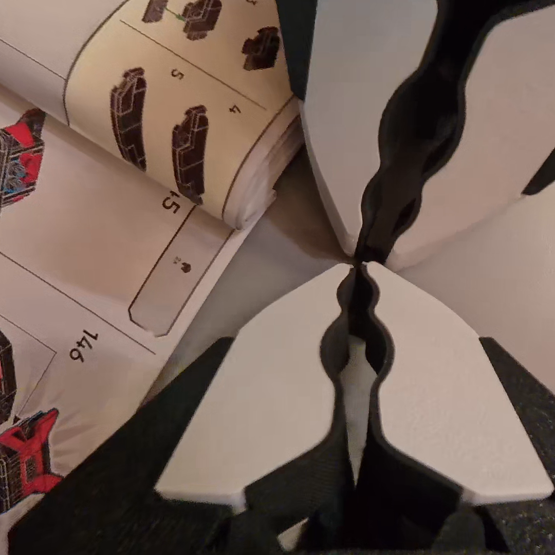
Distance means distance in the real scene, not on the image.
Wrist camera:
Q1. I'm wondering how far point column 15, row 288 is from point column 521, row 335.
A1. 18.7 centimetres

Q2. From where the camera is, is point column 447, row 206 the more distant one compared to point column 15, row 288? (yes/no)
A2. no

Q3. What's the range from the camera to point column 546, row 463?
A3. 5.9 centimetres

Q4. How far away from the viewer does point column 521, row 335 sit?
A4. 13.4 centimetres

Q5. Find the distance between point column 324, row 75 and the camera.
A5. 10.3 centimetres

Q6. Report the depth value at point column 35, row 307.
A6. 17.5 centimetres

